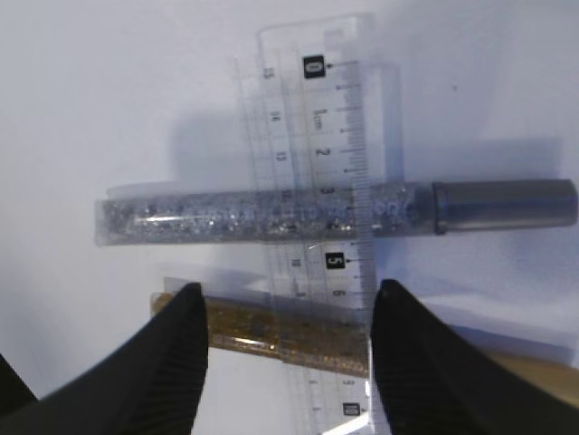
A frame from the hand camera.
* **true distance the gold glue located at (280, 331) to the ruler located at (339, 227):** 0.04 meters
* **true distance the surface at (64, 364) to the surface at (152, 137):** 0.10 meters
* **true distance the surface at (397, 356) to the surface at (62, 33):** 0.12 meters
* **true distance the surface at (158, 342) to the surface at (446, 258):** 0.08 meters
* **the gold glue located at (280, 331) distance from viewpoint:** 0.14 meters
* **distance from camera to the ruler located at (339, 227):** 0.12 meters
